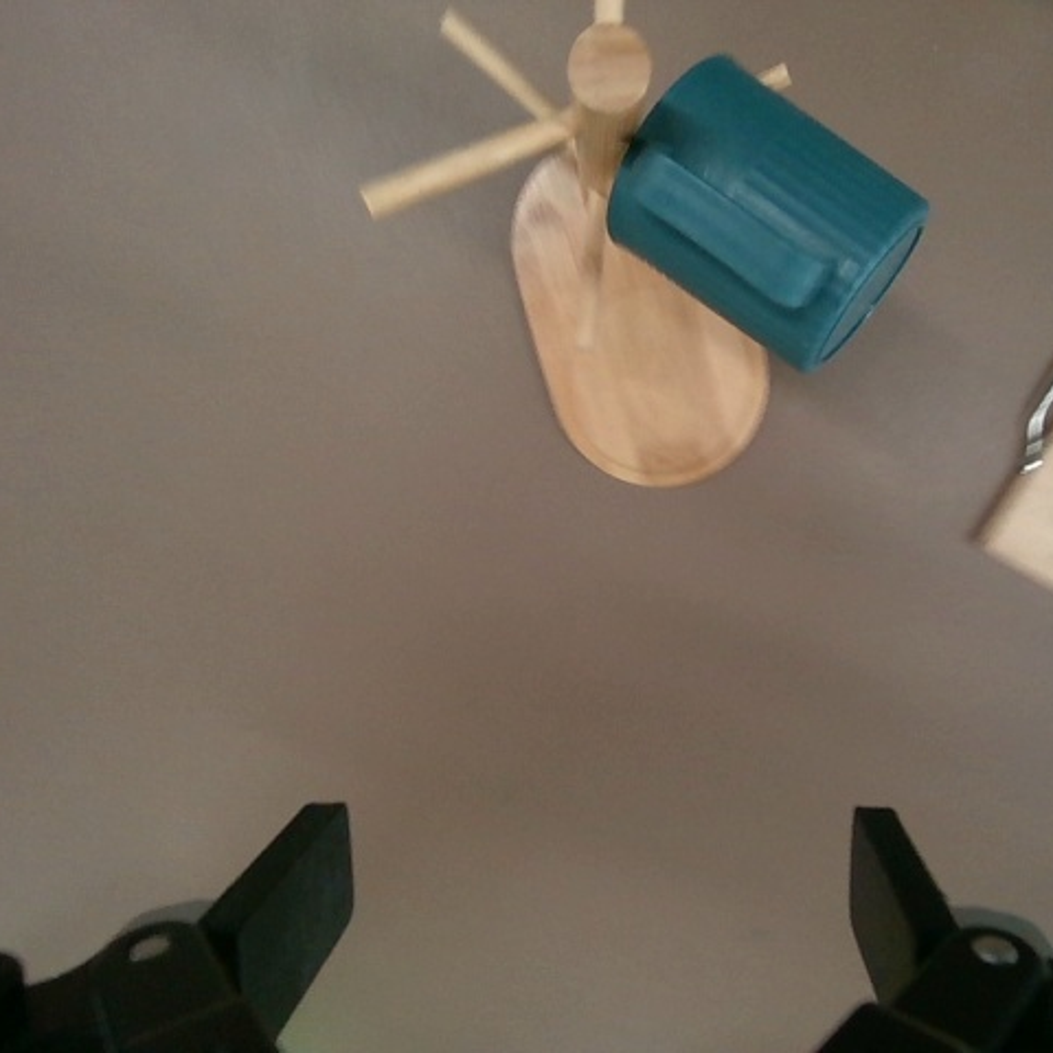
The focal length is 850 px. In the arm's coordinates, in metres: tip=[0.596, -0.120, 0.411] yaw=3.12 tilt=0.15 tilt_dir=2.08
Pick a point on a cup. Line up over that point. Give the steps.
Cup: at (768, 209)
Where the gripper would land: (591, 496)
Gap right in the picture ≈ 0.059 m
Gap up in the picture ≈ 0.139 m
Picture right, in the arm's axes = (cos(yaw), sin(yaw)) = (cos(3.12), sin(3.12)) = (-1.000, 0.022)
Picture up, in the arm's axes = (-sin(yaw), cos(yaw)) = (-0.022, -1.000)
Move = gap right × picture right + gap up × picture up = 0.059 × (-1.000, 0.022) + 0.139 × (-0.022, -1.000) = (-0.062, -0.138) m
Target = tip + move = (0.596, -0.120) + (-0.062, -0.138) = (0.534, -0.258) m
Distance to move = √((-0.062)² + (-0.138)²) = 0.151 m
Already lined up (within 0.02 m)? 0.151 ≥ 0.02, so no
